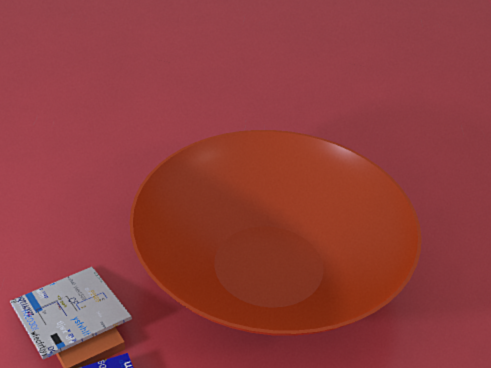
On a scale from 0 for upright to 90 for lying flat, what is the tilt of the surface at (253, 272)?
around 90°
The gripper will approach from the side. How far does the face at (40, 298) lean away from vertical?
around 78°
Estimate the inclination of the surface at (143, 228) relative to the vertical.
around 41°
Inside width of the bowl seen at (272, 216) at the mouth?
around 235 millimeters
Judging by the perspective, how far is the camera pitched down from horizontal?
around 41°
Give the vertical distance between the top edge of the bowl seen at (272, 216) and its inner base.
around 59 millimeters
